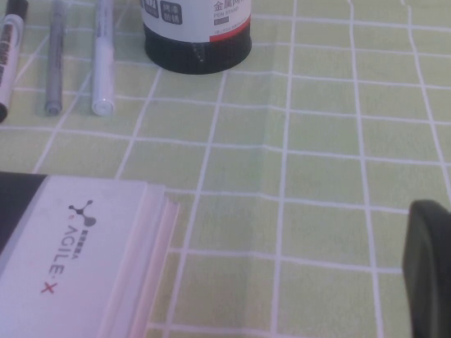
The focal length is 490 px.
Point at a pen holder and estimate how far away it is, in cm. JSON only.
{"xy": [194, 11], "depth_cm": 32.6}
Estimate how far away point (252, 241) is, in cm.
25.6
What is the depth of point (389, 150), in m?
0.309
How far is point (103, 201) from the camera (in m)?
0.255
